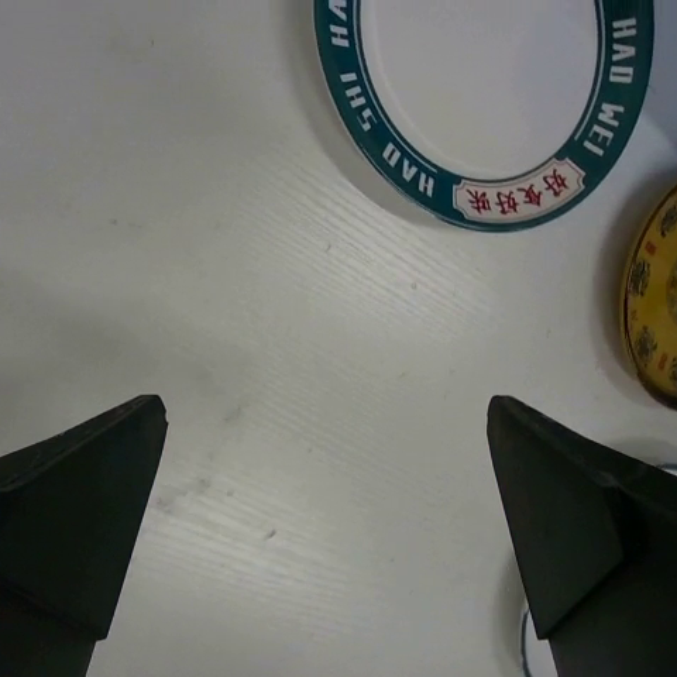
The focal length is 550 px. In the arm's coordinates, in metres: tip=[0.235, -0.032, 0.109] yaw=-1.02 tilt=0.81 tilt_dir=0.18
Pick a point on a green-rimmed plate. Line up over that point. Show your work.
Green-rimmed plate: pixel (484, 85)
Going straight down, the gripper lands at: (257, 349)
Error right in the picture ≈ 0.113 m
Error up in the picture ≈ 0.123 m
Picture right, in the arm's axes = (cos(yaw), sin(yaw)) = (cos(-1.02), sin(-1.02)) = (0.523, -0.852)
Picture up, in the arm's axes = (-sin(yaw), cos(yaw)) = (0.852, 0.523)
Move = error right * picture right + error up * picture up = 0.113 * (0.523, -0.852) + 0.123 * (0.852, 0.523) = (0.164, -0.032) m
New position = tip + move = (0.235, -0.032) + (0.164, -0.032) = (0.399, -0.064) m
Length of the move = sqrt(0.164^2 + (-0.032)^2) = 0.167 m
Already lined up (within 0.02 m)? 0.167 >= 0.02, so no
